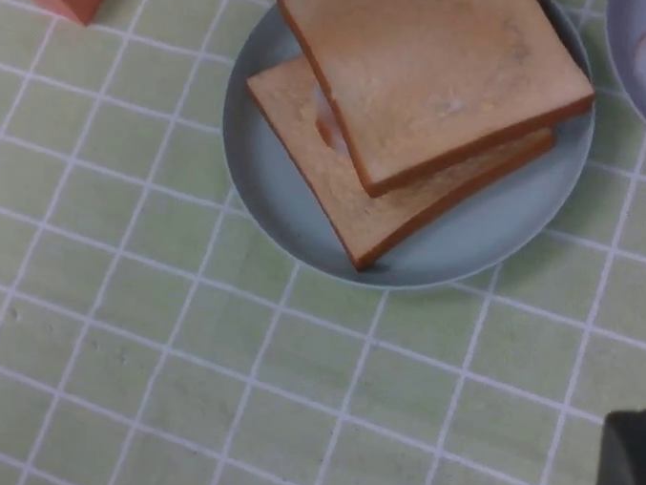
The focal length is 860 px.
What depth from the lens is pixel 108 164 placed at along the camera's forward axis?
1.575 feet

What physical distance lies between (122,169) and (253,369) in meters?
0.137

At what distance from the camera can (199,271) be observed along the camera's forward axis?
1.476ft

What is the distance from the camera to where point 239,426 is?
0.421 meters

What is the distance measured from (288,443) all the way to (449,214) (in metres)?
0.137

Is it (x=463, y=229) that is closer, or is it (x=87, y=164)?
(x=463, y=229)

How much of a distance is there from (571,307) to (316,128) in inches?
6.03

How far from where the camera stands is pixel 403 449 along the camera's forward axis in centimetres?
40.2

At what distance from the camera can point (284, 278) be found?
17.30 inches

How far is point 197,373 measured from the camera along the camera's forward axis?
1.421ft

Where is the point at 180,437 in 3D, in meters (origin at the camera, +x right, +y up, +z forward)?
(-0.070, -0.096, 0.425)

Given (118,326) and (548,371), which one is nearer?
(548,371)

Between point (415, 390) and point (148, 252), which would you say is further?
point (148, 252)

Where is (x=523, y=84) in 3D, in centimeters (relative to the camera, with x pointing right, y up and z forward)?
(9.2, 7.2, 39.7)

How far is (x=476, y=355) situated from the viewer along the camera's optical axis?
40.8 centimetres

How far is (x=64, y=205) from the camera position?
47.8cm

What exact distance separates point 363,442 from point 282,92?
0.182 m

